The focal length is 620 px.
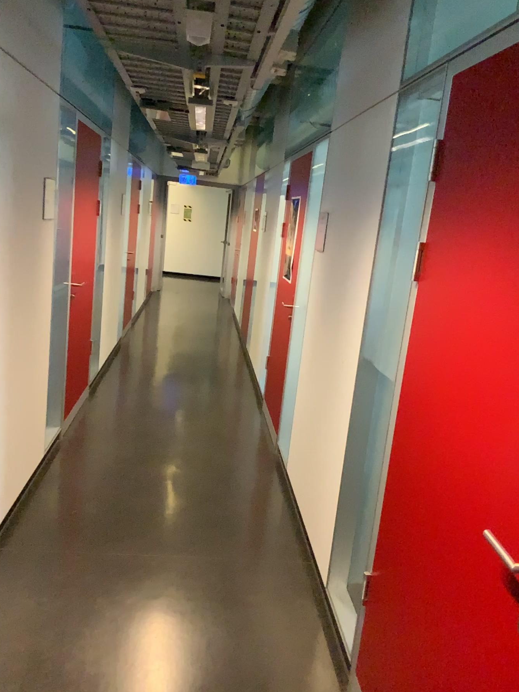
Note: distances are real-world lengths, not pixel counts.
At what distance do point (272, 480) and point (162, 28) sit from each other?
263 centimetres

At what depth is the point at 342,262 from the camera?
3.10 meters

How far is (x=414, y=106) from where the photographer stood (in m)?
2.29

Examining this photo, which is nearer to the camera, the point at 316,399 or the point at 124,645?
the point at 124,645

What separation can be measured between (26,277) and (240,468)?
190cm

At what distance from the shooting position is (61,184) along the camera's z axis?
11.0 feet

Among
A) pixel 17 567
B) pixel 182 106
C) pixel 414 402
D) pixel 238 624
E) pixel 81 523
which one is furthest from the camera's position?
pixel 182 106

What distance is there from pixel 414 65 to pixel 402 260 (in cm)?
72

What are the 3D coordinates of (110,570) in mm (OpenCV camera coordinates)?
(-669, 1007, 2784)

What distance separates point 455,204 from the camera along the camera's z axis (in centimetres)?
170

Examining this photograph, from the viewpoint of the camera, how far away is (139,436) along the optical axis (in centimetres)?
440

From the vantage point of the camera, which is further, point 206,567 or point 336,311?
point 336,311

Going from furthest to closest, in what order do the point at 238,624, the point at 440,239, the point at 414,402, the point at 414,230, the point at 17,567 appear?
the point at 17,567
the point at 238,624
the point at 414,230
the point at 414,402
the point at 440,239

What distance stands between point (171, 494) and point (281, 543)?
755 millimetres

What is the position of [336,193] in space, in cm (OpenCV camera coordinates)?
(39, -78, 315)

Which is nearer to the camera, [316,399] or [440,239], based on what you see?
[440,239]

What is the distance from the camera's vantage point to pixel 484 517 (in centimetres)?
140

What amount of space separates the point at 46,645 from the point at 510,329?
1989 millimetres

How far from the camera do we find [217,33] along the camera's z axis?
2415 mm

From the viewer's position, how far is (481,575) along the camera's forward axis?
1.38 meters

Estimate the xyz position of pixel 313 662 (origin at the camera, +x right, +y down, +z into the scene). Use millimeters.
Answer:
(203, 1195, 2332)

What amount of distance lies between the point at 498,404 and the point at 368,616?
111 cm

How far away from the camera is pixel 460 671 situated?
56.0 inches
